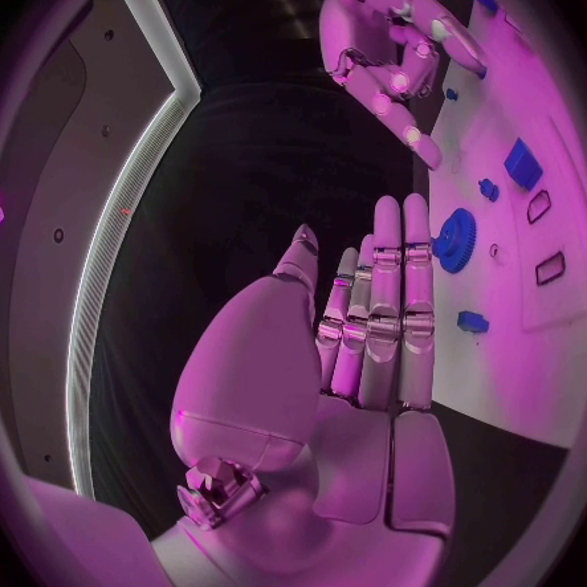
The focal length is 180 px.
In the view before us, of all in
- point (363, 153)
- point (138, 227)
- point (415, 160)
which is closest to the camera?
point (415, 160)

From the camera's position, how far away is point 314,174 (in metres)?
0.628

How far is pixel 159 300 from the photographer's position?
2.160ft

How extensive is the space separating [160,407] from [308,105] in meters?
1.283

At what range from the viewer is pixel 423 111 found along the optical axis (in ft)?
0.915

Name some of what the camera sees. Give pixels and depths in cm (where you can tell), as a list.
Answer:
- blue block (522,164)
- gear (455,239): 15.2 cm

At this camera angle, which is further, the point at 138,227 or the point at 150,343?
the point at 138,227

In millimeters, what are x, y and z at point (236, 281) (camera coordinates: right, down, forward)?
(-196, -33, 606)

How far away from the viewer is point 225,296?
0.604 metres

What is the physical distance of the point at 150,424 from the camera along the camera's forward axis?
22.11 inches

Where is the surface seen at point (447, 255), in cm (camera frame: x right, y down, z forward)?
(18.0, -3.5, 16.4)

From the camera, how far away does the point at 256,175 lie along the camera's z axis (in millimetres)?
675

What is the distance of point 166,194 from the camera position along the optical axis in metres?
0.795

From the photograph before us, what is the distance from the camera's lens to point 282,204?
62.7cm

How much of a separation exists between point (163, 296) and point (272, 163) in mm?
642

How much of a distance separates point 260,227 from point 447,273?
572mm

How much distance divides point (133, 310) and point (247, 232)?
2.217ft

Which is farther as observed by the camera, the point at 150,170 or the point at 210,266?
the point at 150,170
